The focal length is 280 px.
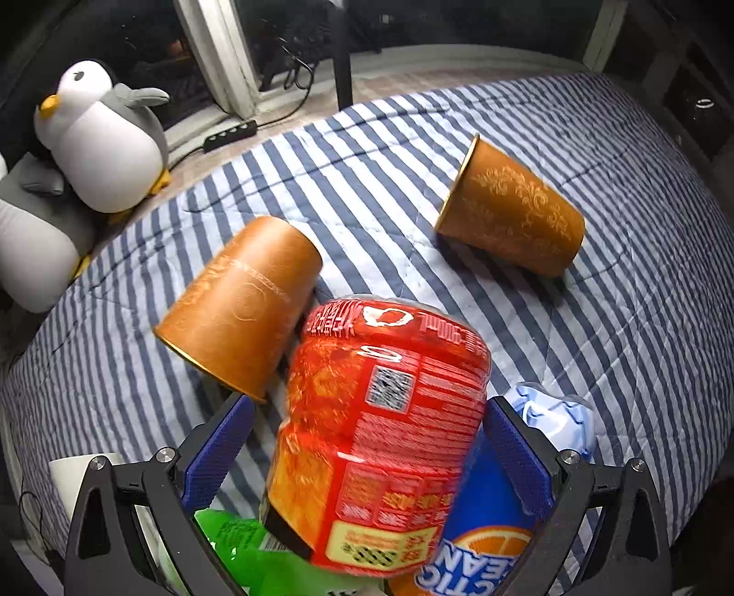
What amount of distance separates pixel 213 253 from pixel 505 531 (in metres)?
0.25

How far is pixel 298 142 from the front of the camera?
227 mm

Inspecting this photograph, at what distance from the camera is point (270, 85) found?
270 millimetres

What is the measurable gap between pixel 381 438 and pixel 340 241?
14.4cm

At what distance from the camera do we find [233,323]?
115 mm

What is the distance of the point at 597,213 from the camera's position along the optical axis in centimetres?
19.5

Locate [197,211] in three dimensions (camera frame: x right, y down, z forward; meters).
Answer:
(-0.152, -0.090, 0.208)

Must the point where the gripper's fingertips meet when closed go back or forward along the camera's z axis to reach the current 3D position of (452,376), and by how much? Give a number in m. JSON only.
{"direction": "back", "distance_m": 0.042}

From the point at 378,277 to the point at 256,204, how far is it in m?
0.12

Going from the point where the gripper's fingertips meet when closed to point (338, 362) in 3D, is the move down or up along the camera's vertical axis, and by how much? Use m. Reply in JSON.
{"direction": "up", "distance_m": 0.019}

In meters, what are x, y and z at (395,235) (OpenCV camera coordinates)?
(0.019, -0.053, 0.192)

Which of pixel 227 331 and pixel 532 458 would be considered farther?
pixel 227 331

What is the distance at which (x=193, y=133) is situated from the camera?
0.860 ft

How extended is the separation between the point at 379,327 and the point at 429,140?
219 mm

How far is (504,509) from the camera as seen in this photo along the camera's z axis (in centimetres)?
8.5

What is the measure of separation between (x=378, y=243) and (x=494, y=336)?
0.327 ft

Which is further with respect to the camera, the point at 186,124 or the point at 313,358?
the point at 186,124

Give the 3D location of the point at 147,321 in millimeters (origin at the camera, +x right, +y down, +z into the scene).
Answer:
(-179, 8, 179)

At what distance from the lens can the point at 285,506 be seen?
0.08 metres

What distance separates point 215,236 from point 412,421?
0.20 m

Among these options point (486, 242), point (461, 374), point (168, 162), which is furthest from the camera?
point (168, 162)

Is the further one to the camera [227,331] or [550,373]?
[550,373]

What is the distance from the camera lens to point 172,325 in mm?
106

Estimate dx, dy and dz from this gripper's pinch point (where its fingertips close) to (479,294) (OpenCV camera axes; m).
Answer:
(0.074, -0.047, 0.045)

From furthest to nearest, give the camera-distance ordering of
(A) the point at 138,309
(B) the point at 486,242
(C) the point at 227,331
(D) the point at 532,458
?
(A) the point at 138,309
(B) the point at 486,242
(C) the point at 227,331
(D) the point at 532,458

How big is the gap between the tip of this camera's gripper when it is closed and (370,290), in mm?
69

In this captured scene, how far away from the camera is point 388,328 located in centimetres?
8.8
